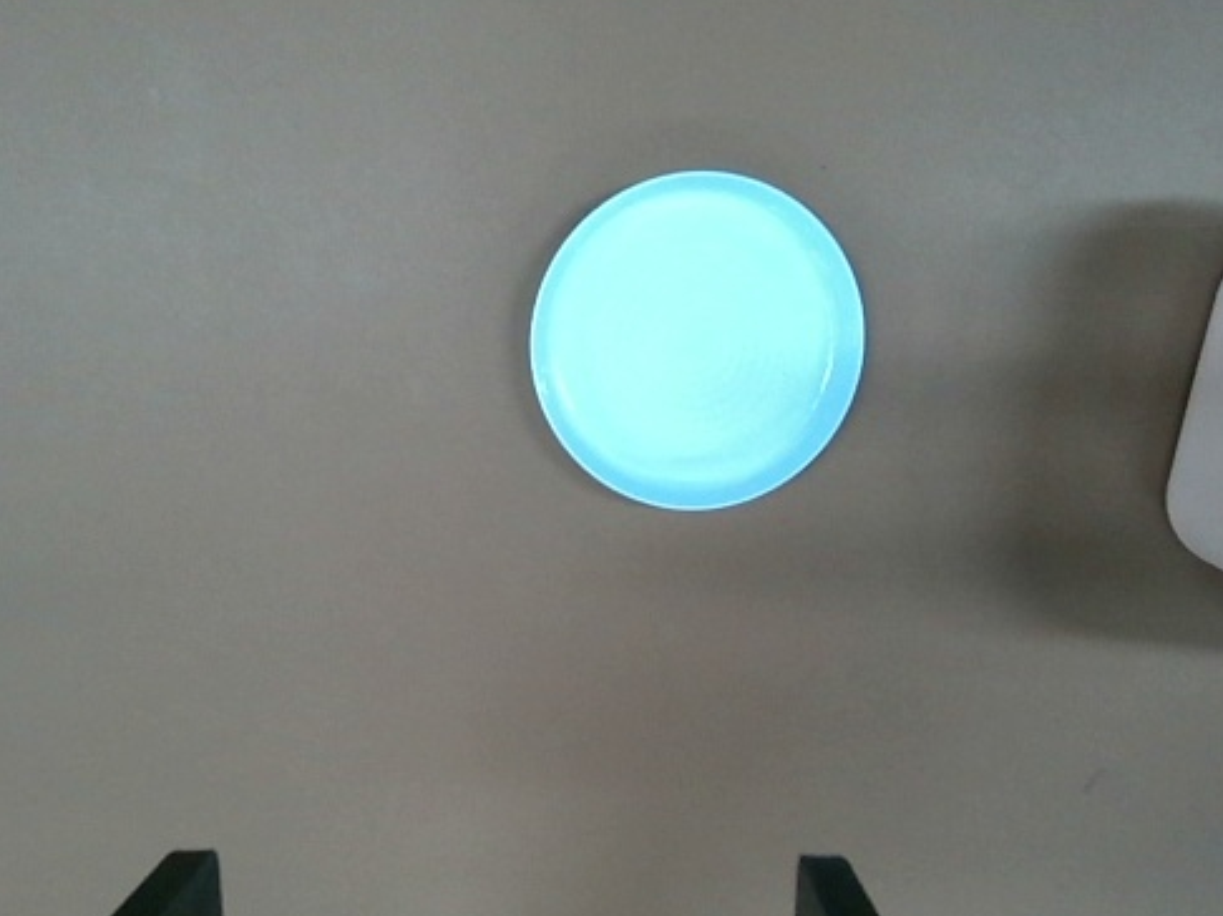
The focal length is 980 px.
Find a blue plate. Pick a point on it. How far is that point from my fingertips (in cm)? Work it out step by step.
Where the fingertips would meet: pixel (508, 910), depth: about 16.4 cm
Blue plate: pixel (698, 310), depth: about 55.4 cm
Ahead = object depth - fingertip depth = 55.4 - 16.4 = 39.0 cm
Right of the fingertips: about 8.4 cm
Down from the fingertips: about -19.3 cm
Distance = sqrt(ahead^2 + right^2 + down^2) = sqrt(39.0^2 + 8.4^2 + (-19.3)^2) = 44.3 cm
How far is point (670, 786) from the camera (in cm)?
63.1
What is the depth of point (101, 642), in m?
0.609
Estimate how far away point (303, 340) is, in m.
0.563
